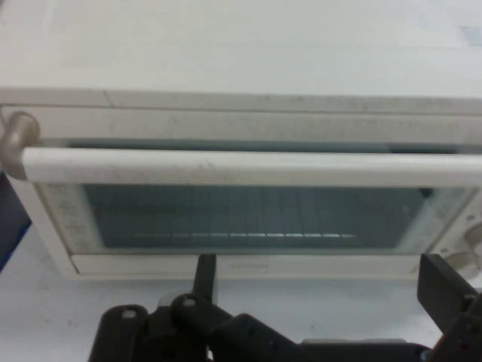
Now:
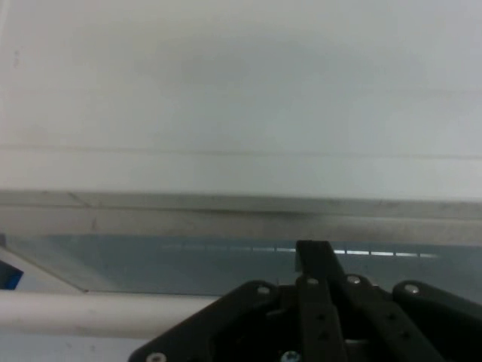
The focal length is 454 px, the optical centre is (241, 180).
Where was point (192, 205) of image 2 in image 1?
[182, 103]
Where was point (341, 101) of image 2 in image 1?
[273, 49]
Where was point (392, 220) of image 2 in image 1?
[308, 115]
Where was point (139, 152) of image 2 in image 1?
[148, 71]
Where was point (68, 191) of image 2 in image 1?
[103, 90]
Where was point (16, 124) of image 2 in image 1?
[65, 57]
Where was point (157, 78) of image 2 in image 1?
[156, 36]
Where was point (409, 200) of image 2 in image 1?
[315, 94]
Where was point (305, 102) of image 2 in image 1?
[251, 49]
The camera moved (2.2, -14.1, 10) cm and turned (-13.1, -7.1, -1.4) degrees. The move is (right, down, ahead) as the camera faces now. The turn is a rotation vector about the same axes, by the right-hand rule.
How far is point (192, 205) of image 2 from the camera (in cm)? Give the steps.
In image 1: (182, 103)
Lens distortion: small
With the camera's turn undone = (182, 103) rotated by (13.1, 7.1, 1.4) degrees = (240, -10)
Disparity in y = -10 − 205 = -215 px
Pixels from centre = -10 − 180 = -190 px
Depth = (focal length × move down − pixels from centre × move ahead) ÷ disparity = (454 × (-14.1) − (-190) × 10) ÷ (-215) = (-6401.4 − (-1900)) ÷ (-215) = -4501.4 ÷ (-215) = 20.9 cm
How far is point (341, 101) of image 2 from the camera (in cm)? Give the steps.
In image 1: (273, 49)
Lens distortion: small
With the camera's turn undone = (273, 49) rotated by (13.1, 7.1, 1.4) degrees = (342, -76)
Disparity in y = -76 − 101 = -177 px
Pixels from centre = -76 − 180 = -256 px
Depth = (focal length × move down − pixels from centre × move ahead) ÷ disparity = (454 × (-14.1) − (-256) × 10) ÷ (-177) = (-6401.4 − (-2560)) ÷ (-177) = -3841.4 ÷ (-177) = 21.7 cm
